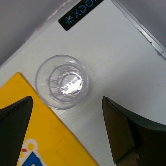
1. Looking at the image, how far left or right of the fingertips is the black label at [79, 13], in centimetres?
2.0 cm right.
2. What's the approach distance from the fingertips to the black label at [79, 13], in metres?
Approximately 0.228 m.
